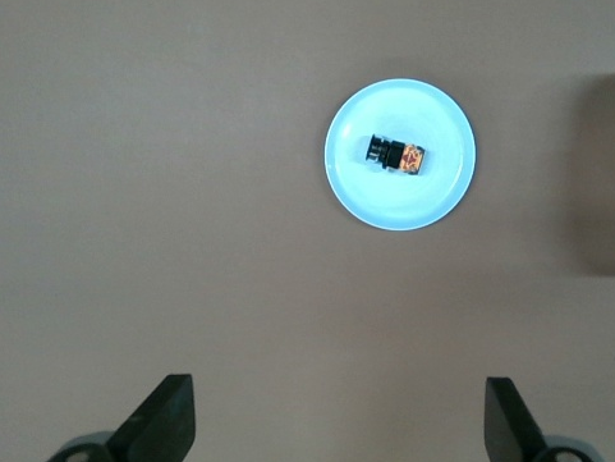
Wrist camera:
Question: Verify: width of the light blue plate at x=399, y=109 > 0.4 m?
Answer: no

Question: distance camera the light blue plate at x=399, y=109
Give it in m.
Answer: Approximately 0.615 m.

